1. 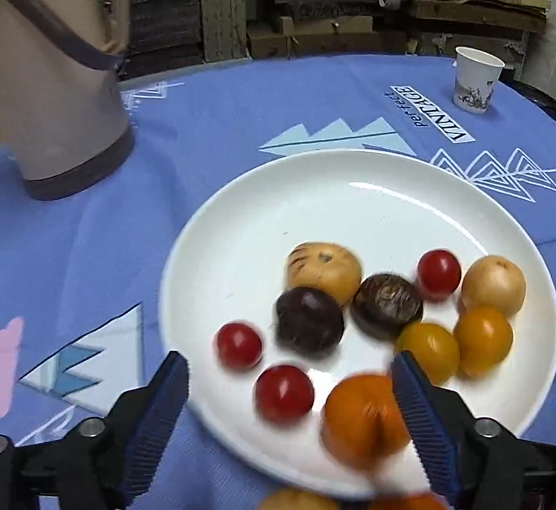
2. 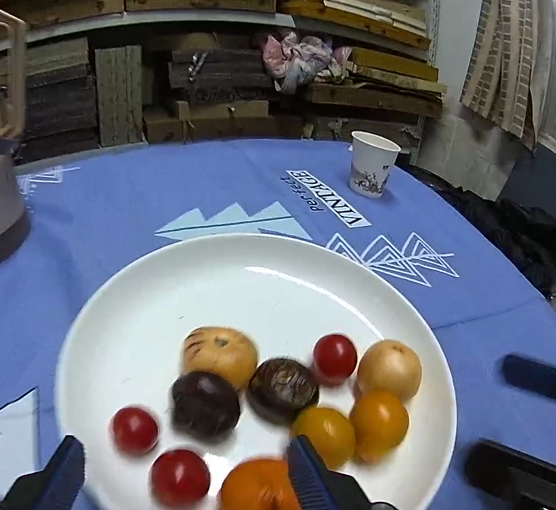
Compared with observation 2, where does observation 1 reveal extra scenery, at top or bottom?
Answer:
bottom
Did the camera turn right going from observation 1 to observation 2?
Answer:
yes
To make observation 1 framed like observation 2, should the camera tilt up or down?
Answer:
up
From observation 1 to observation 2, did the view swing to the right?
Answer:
yes
